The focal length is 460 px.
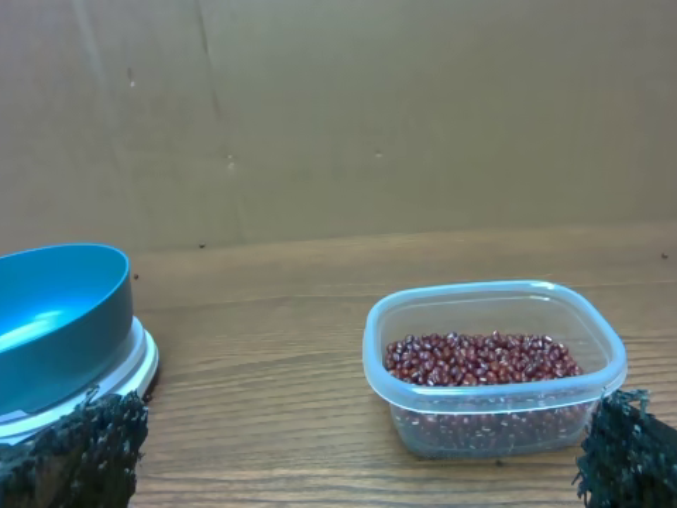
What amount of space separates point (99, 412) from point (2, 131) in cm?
66.8

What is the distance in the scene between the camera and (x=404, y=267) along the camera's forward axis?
1.762ft

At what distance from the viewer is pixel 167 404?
14.69 inches

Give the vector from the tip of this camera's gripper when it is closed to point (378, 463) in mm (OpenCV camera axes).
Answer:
(20, 103, 203)

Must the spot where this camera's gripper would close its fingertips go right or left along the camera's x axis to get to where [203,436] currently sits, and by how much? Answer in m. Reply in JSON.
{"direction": "left", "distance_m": 0.103}

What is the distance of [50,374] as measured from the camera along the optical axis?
30.4cm

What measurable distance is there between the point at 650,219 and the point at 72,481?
0.69m

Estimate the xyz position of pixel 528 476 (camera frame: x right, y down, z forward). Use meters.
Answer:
(0.118, 0.138, 0.275)

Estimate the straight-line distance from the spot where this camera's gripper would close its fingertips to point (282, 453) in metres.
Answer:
0.25

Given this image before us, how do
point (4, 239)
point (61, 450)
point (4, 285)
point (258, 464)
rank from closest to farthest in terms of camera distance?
point (61, 450)
point (258, 464)
point (4, 285)
point (4, 239)

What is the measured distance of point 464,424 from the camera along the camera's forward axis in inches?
10.31

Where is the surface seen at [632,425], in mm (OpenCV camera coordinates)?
(52, 31, 78)

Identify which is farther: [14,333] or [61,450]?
[14,333]

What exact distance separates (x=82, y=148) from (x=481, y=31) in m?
0.51

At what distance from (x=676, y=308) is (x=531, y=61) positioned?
0.31 m

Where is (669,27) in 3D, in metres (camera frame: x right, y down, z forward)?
(0.378, -0.259, 0.492)

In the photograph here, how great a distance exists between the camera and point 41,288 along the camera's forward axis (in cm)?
41.6

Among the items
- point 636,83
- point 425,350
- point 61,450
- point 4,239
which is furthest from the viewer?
point 4,239

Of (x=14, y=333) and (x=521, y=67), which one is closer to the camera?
(x=14, y=333)

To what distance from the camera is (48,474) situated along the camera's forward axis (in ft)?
0.23

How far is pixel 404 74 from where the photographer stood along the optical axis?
536 millimetres

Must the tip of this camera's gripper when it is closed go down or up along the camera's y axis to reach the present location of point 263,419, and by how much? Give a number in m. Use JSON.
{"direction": "down", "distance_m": 0.089}

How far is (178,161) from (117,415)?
56.2 centimetres

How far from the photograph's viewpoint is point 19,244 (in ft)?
2.21

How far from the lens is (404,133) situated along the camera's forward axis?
56.8 centimetres

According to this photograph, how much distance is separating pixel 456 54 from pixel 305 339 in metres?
0.37

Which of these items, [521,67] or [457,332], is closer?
[457,332]
